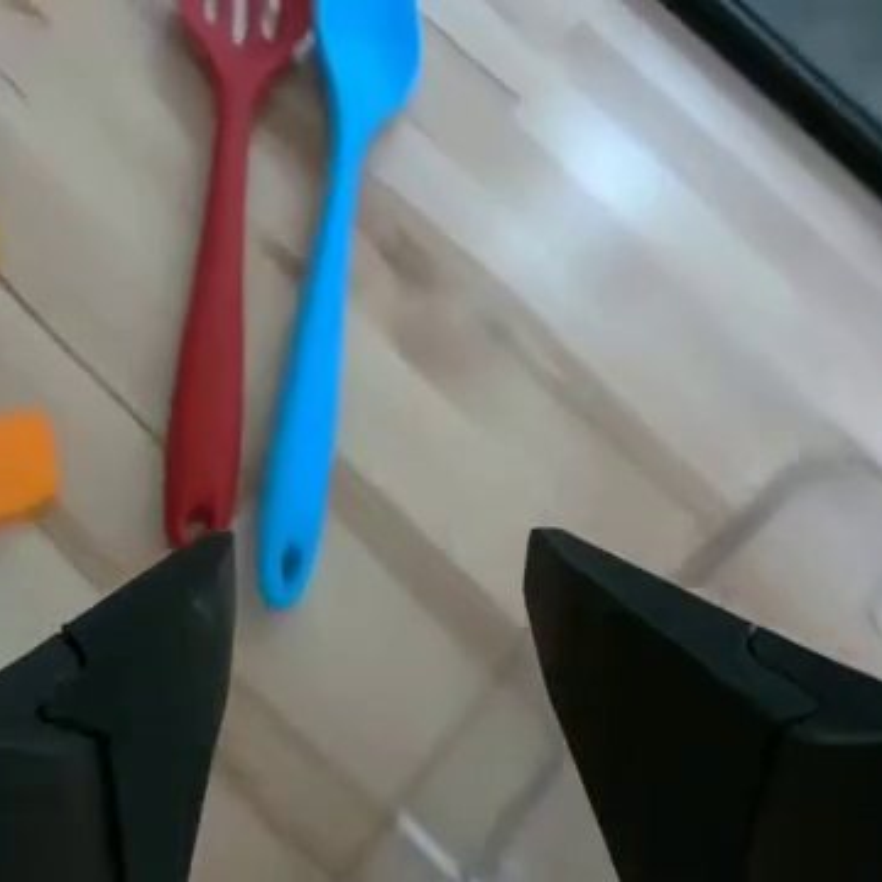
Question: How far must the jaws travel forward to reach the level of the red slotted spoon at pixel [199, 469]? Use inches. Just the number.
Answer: 5.1

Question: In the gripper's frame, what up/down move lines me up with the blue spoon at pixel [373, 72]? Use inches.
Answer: 3.2 up

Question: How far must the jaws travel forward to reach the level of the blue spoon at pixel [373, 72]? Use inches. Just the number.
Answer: 9.9

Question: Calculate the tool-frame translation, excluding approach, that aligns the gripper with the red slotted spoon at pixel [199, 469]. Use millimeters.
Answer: 50 left, then 38 down

